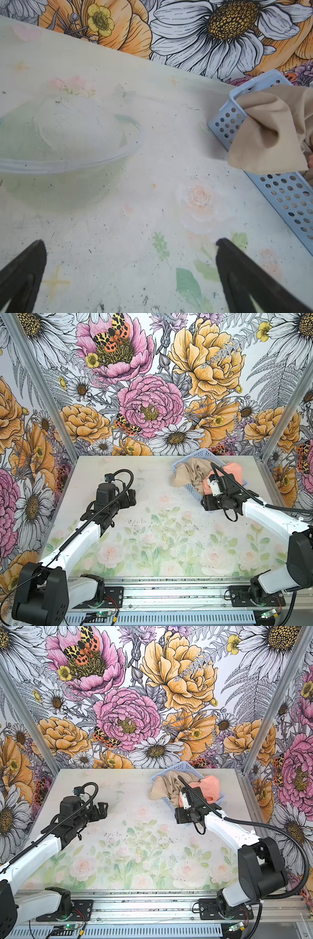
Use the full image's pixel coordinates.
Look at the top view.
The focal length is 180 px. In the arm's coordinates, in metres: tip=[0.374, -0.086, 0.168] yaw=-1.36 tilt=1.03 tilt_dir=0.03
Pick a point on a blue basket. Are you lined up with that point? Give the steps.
Blue basket: at (294, 206)
Spot straight below the gripper: (95, 259)
Error right in the image ≈ 0.344 m
Error up in the image ≈ 0.076 m
Image right, in the arm's axes = (cos(yaw), sin(yaw)) = (cos(-1.36), sin(-1.36)) = (0.209, -0.978)
Image up, in the arm's axes = (-sin(yaw), cos(yaw)) = (0.978, 0.209)
Move = error right * image right + error up * image up = 0.344 * (0.209, -0.978) + 0.076 * (0.978, 0.209) = (0.146, -0.321) m
Goal = tip + move = (0.374, -0.086) + (0.146, -0.321) = (0.520, -0.407) m
Length of the move = sqrt(0.146^2 + (-0.321)^2) = 0.353 m
Lined up (within 0.02 m)? 0.353 >= 0.02, so no
